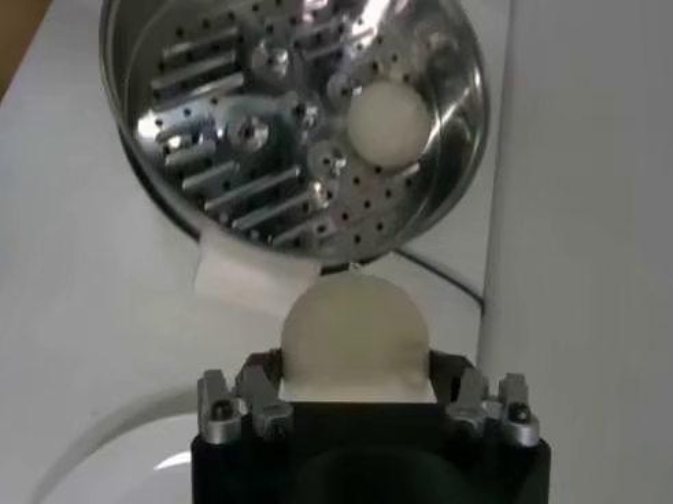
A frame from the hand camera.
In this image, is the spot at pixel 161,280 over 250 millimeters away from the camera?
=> yes
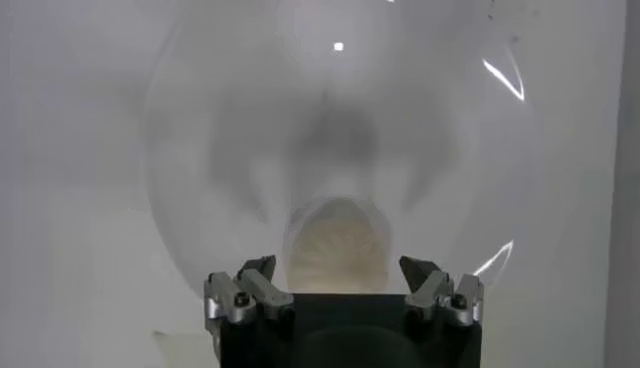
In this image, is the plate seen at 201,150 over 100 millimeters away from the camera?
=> yes
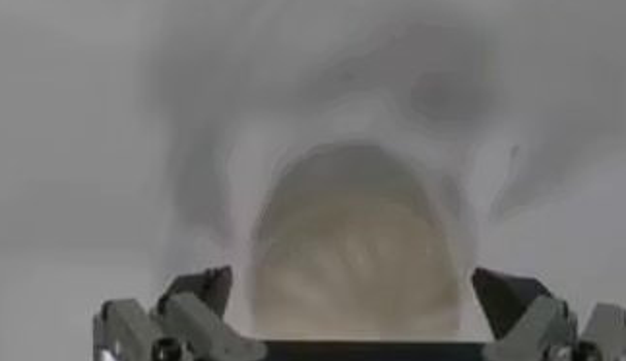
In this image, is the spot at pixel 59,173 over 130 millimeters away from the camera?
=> yes
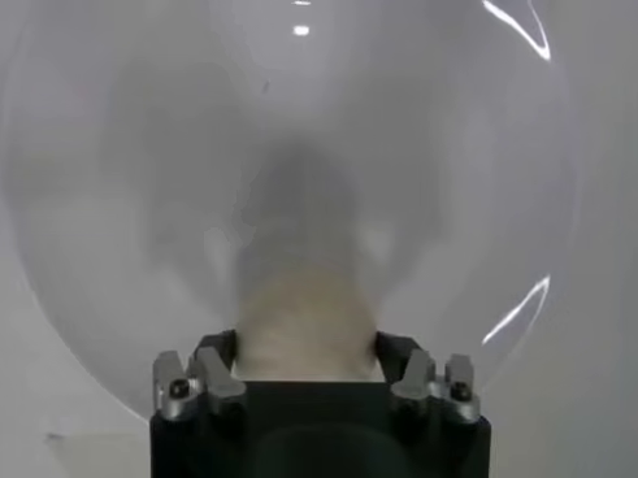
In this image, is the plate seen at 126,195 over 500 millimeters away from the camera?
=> no
